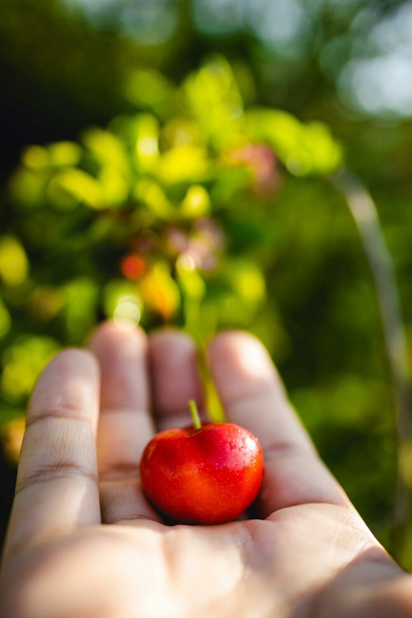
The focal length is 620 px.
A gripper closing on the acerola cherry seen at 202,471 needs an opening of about 2.4 cm.
